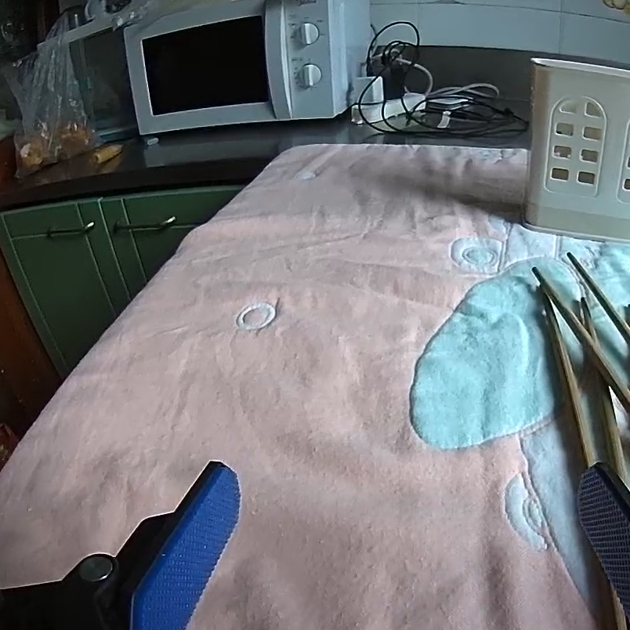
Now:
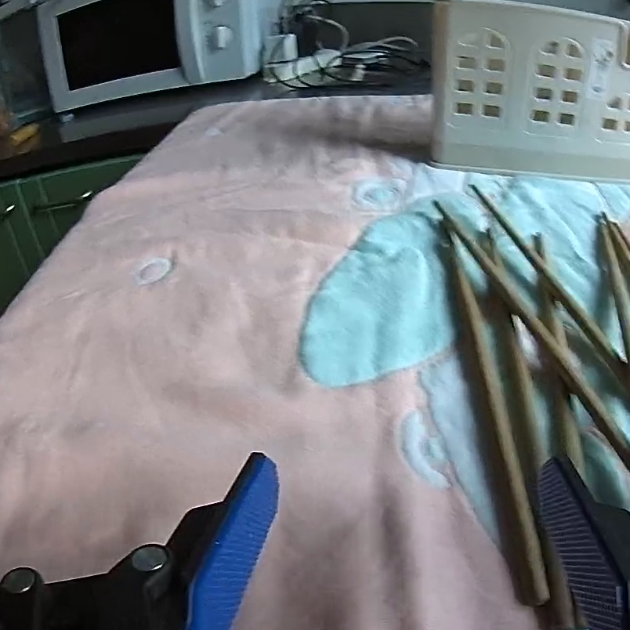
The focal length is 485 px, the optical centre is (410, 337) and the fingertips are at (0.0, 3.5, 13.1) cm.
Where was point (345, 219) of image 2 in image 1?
[447, 279]
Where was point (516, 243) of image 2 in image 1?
[609, 314]
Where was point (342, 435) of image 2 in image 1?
[452, 496]
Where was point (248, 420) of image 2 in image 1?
[362, 476]
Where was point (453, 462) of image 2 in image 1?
[551, 525]
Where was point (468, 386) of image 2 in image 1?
[566, 455]
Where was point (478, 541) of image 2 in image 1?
[571, 600]
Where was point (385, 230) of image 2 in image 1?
[487, 295]
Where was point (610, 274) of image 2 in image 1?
out of view
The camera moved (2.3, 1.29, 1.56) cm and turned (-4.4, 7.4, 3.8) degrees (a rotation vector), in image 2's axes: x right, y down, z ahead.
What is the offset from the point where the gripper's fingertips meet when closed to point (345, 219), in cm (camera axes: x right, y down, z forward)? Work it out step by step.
Same point in image 1: (447, 279)
Lens distortion: too large to triangulate
Depth ≈ 31.5 cm
Right of the camera ≈ -4.3 cm
Down from the camera ≈ -7.9 cm
Offset = (right, down, depth) - fingertips = (-4.3, -7.9, 31.5) - (0.0, 3.5, 13.1) = (-4.3, -11.4, 18.4) cm
Is that point where the fingertips would close? no
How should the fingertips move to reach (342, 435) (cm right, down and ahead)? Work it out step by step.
Same point in image 1: (452, 496)
Lens distortion: too large to triangulate
Depth ≈ 18.8 cm
Right of the camera = (x - centre x) · depth / focal length = (342 - 410) · 18.8 / 485 = -2.6 cm
Down from the camera = (y - centre y) · depth / focal length = (435 - 337) · 18.8 / 485 = 3.8 cm
Offset = (right, down, depth) - fingertips = (-2.6, 3.8, 18.8) - (0.0, 3.5, 13.1) = (-2.6, 0.3, 5.7) cm
Is that point where the fingertips would close? no
